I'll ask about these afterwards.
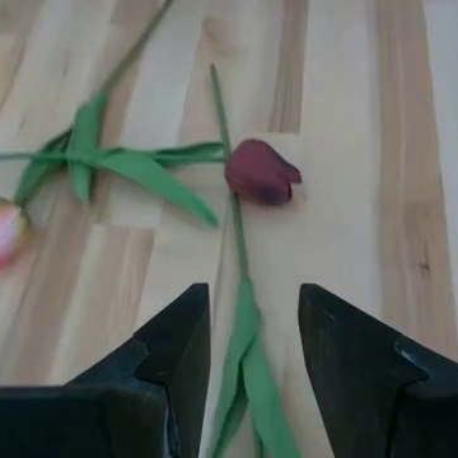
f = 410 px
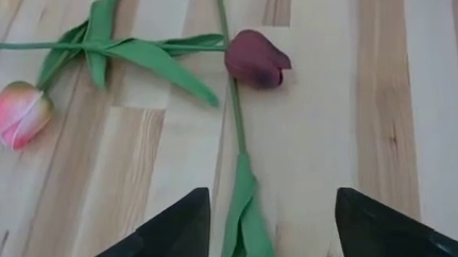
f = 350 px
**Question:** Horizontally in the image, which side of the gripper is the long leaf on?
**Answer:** left

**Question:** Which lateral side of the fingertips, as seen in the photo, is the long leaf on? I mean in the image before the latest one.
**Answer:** left

